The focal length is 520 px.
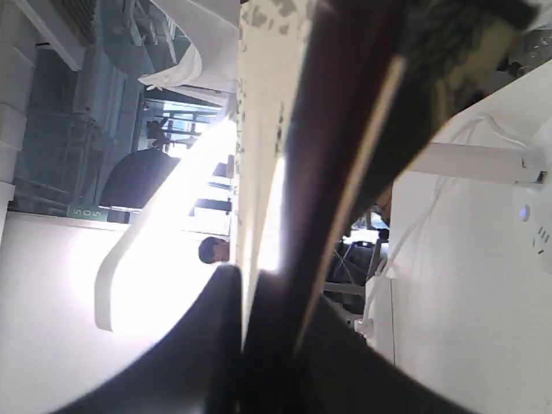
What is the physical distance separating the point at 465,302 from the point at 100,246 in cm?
374.9

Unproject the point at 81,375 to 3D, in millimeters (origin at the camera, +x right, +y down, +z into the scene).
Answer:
(-1365, 1183, 3754)

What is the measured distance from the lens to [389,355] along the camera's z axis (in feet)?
3.00

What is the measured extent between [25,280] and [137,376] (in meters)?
4.39

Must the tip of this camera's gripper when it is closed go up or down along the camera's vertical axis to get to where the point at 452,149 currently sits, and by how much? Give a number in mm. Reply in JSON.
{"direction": "up", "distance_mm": 74}

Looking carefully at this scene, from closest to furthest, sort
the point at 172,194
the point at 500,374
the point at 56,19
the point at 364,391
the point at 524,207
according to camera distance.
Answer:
the point at 364,391, the point at 172,194, the point at 524,207, the point at 500,374, the point at 56,19

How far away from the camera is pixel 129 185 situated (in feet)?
13.72

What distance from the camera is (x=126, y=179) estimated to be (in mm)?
4218

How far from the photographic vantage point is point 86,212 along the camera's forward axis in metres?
4.94

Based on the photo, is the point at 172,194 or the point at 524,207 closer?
the point at 172,194

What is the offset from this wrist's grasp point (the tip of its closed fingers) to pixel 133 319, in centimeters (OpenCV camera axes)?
(-103.2, 79.6, 373.5)

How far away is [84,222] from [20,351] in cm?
102.5

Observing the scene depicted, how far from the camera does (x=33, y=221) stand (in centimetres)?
414.9

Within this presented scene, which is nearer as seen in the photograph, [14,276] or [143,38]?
[14,276]

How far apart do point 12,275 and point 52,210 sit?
936 mm

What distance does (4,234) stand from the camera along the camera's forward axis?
4.12 metres

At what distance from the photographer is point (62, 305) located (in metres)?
3.92

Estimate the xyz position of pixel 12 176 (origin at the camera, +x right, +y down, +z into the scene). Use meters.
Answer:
(-2.147, -0.246, 4.245)

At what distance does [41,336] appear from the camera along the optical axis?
384.2cm

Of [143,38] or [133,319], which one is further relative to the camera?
[143,38]

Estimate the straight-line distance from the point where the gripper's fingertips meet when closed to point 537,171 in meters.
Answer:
0.43

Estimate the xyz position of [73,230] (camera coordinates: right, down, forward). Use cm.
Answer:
(-158.8, 18.7, 412.1)

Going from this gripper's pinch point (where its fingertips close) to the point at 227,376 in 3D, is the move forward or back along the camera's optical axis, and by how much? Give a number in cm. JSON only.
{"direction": "back", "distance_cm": 3.3}

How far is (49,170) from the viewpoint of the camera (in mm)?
5044

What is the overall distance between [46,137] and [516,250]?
5.07 meters

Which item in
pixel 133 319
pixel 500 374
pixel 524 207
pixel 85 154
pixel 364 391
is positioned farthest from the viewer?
pixel 85 154

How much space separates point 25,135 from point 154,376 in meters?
5.07
